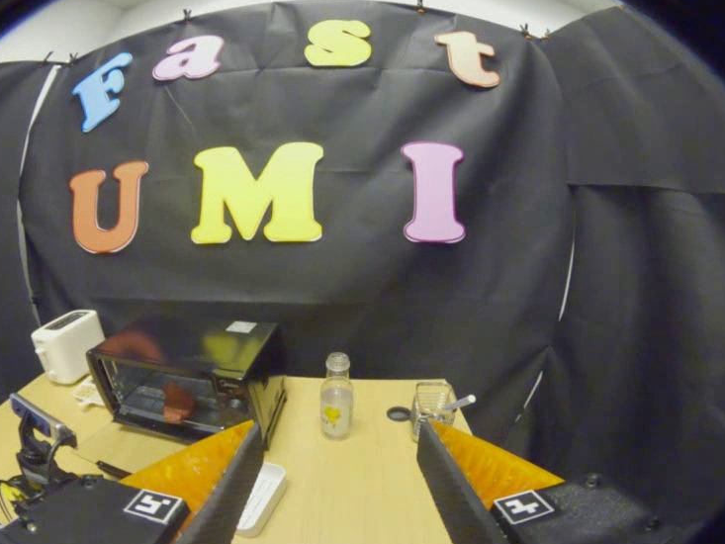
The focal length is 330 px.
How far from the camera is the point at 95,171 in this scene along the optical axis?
68.4 cm

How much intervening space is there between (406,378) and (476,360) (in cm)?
22.0

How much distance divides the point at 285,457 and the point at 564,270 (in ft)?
3.052

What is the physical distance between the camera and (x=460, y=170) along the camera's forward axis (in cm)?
77.9

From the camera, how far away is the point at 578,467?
59.2cm

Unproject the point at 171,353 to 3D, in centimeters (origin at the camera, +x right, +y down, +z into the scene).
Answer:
(-31.8, 14.8, 44.4)

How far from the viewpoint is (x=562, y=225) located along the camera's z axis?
82.0 centimetres

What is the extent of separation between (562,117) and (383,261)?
2.663 ft

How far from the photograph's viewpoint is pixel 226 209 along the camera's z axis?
777 millimetres

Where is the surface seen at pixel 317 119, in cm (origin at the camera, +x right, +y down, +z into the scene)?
(-11.0, -46.5, 75.0)

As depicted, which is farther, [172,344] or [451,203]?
[451,203]

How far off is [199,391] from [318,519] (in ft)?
1.210

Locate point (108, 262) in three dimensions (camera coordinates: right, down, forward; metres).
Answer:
(-0.770, -0.060, 0.744)

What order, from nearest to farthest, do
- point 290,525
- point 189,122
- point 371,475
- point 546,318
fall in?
point 290,525 < point 371,475 < point 189,122 < point 546,318

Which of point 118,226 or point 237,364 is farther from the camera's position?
point 118,226

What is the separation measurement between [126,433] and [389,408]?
0.566 metres

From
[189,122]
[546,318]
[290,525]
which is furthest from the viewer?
[546,318]

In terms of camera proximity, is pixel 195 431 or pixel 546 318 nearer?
pixel 195 431

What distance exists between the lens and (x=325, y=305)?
814 mm

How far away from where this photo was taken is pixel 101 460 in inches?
12.54

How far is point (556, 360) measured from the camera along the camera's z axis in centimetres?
83.7

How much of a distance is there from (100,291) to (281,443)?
798 millimetres

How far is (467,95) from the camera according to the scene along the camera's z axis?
0.754 meters
